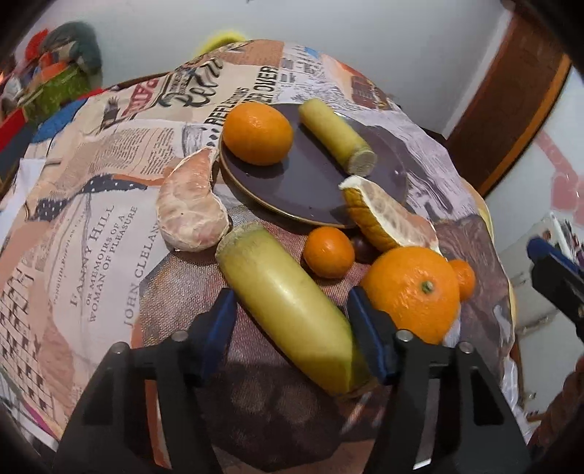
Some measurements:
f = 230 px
Prompt: How far away from the viewer does the brown plate located at (380,175) sit?
Response: around 22.0 centimeters

Prompt: Say which is more distant from the camera: the point at (176,123) or the point at (333,338).
Response: the point at (176,123)

Prompt: What's the range from the camera to the point at (146,289)?
Response: around 11.1 centimeters

